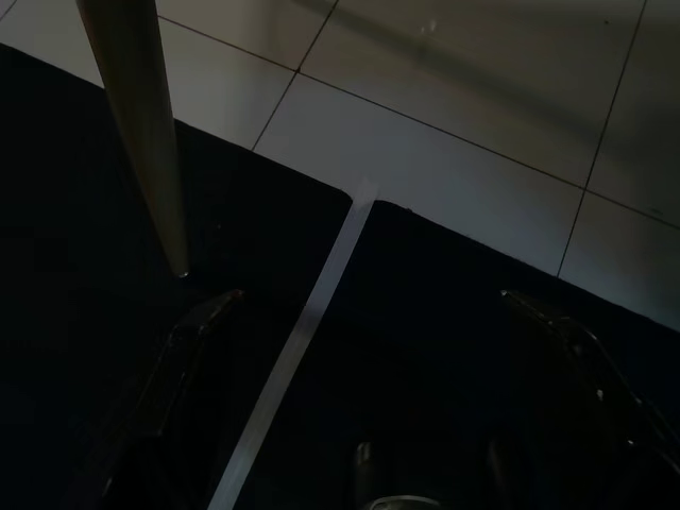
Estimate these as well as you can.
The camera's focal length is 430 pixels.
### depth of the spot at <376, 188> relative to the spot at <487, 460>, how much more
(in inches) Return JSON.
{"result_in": 4.1}

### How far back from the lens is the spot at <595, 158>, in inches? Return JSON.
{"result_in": 30.0}

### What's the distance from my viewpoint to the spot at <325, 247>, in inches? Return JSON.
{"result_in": 26.0}

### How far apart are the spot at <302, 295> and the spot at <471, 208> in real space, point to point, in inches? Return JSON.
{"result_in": 12.3}

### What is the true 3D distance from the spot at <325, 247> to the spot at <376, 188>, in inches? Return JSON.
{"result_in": 5.2}

